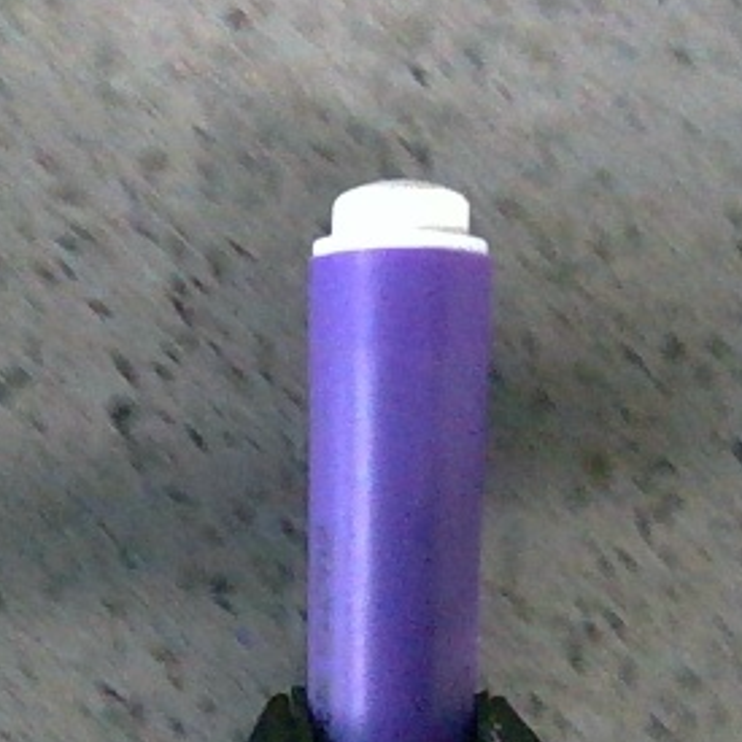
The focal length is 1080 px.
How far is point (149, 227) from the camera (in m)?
0.101
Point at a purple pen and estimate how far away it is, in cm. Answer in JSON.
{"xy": [397, 265], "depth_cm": 8.4}
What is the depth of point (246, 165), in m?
0.101
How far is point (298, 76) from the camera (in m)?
0.101
